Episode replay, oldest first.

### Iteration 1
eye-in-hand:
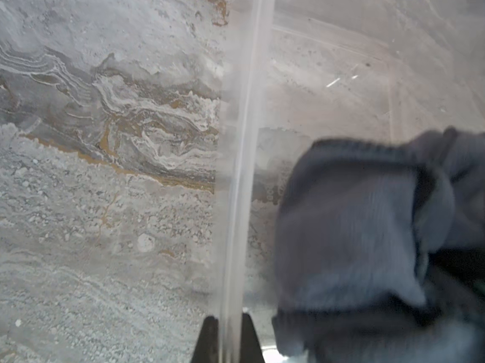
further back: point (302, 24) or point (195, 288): Point (302, 24).
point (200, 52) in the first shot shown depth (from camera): 0.186 meters.

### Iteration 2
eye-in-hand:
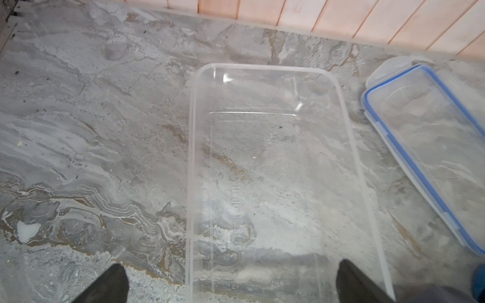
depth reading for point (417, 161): 0.314 meters.
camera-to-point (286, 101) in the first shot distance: 0.192 meters.
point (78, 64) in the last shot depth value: 0.279 meters.
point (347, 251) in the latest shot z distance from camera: 0.257 meters.
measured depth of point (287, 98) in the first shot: 0.193 meters.
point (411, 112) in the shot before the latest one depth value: 0.208 meters.
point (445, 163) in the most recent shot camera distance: 0.320 meters.
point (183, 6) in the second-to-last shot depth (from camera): 0.188 meters.
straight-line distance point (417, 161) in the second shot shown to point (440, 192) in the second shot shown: 0.044 meters.
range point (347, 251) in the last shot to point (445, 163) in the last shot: 0.193 meters.
